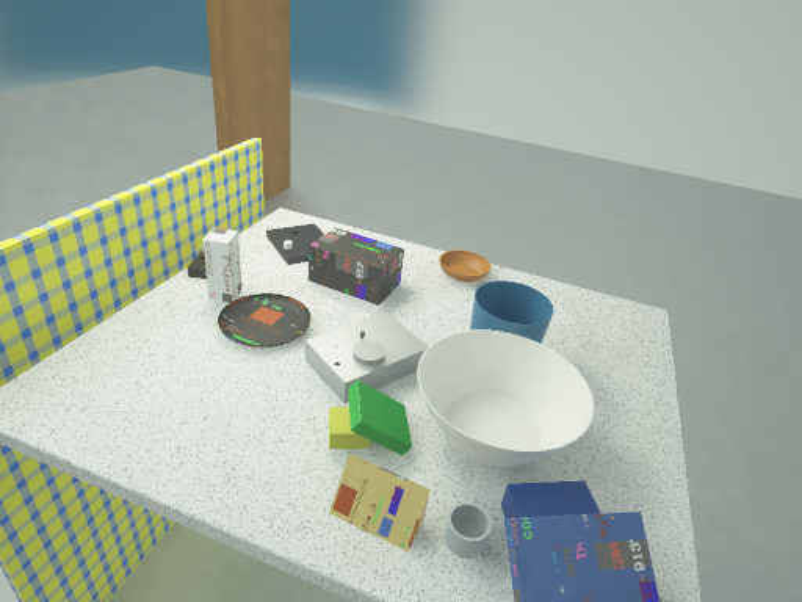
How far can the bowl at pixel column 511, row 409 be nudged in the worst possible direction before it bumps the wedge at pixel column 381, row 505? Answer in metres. 0.080
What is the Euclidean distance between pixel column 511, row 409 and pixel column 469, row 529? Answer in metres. 0.235
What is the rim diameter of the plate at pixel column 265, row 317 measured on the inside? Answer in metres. 0.161
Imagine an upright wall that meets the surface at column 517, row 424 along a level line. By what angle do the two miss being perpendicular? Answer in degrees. 0
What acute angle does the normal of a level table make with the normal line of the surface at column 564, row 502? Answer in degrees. 0
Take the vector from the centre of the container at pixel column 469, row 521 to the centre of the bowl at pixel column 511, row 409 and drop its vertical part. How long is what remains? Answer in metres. 0.196
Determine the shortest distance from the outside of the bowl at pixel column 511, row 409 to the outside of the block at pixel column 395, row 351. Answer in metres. 0.055
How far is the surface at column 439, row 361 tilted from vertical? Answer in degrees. 27
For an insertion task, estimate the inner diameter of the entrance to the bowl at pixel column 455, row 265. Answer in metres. 0.109
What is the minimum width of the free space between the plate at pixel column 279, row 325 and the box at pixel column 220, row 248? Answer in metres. 0.013
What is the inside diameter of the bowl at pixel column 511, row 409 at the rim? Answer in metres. 0.248
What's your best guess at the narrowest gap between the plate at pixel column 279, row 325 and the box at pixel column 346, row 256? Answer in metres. 0.089
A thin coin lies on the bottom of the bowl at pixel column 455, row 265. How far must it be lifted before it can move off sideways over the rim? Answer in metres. 0.026
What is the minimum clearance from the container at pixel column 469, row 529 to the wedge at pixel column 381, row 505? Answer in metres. 0.028
